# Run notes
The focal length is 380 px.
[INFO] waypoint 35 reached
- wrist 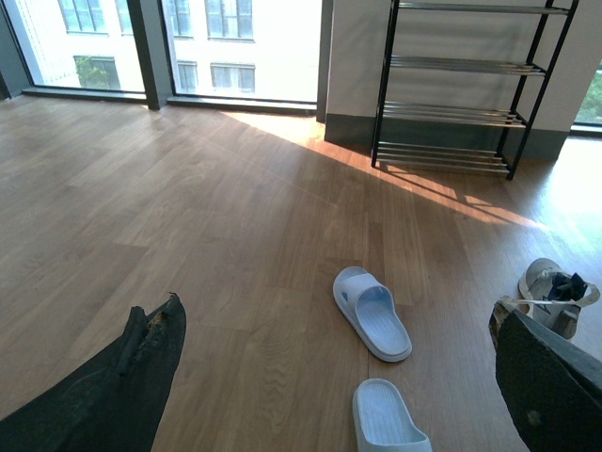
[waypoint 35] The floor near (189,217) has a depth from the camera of 106.0 centimeters.
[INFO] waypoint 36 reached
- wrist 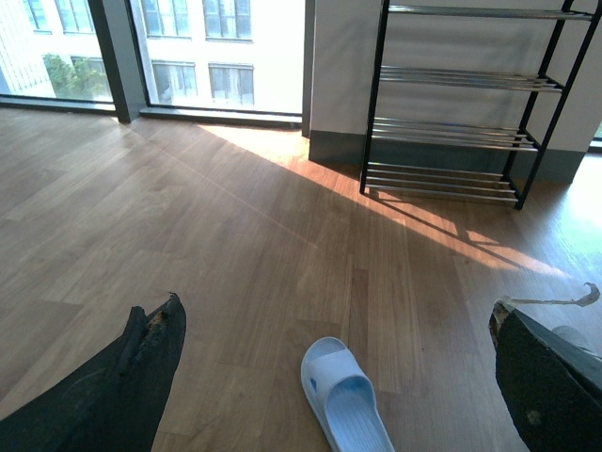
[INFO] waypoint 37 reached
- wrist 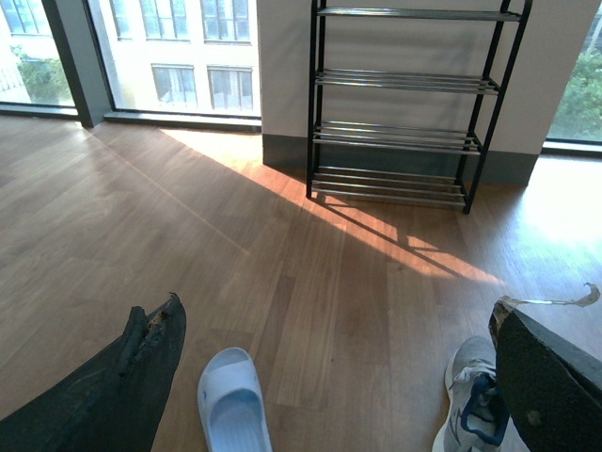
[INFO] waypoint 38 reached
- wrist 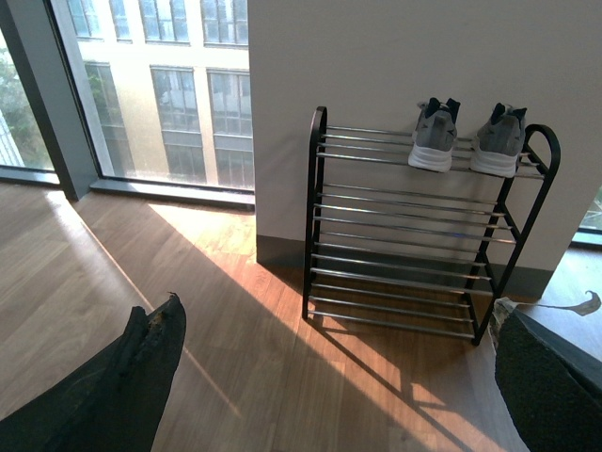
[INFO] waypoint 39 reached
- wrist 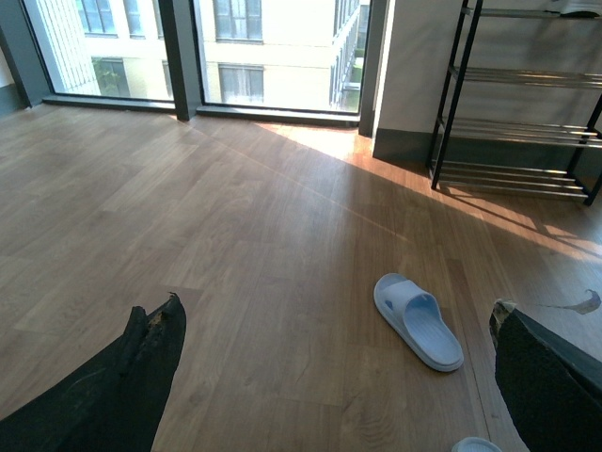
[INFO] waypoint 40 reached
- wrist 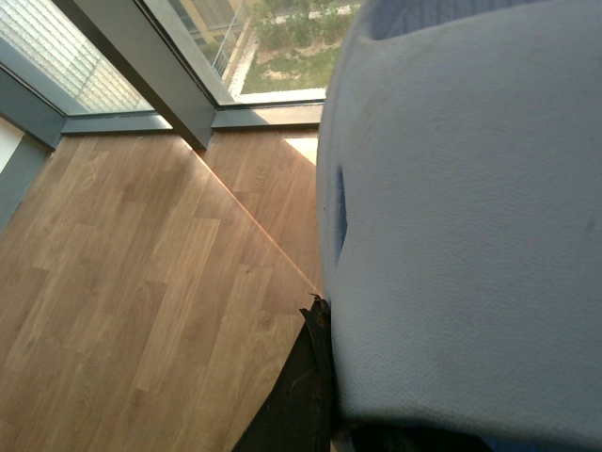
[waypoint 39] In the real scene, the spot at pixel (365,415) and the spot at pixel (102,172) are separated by 114.2 centimeters, point to point.
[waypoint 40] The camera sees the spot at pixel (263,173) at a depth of 110.8 centimeters.
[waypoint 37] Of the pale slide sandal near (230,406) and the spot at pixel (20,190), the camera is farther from the spot at pixel (20,190).
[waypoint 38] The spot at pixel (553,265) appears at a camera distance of 103.5 centimeters.
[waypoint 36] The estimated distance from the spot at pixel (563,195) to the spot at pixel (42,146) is 188.6 centimeters.
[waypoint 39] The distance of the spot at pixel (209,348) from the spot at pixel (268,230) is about 38.4 centimeters.
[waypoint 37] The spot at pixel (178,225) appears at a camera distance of 101.7 centimeters.
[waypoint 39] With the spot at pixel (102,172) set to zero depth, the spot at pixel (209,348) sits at -58.0 centimeters.
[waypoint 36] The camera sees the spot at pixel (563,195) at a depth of 118.8 centimeters.
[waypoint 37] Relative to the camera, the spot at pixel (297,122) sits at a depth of 131.1 centimeters.
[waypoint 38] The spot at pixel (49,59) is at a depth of 137.0 centimeters.
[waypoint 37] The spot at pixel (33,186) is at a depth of 119.6 centimeters.
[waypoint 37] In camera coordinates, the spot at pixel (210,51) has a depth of 163.9 centimeters.
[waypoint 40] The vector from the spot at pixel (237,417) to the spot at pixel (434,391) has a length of 83.8 centimeters.
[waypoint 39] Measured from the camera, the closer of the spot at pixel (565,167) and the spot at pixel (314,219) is the spot at pixel (314,219).
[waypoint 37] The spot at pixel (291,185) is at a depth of 121.6 centimeters.
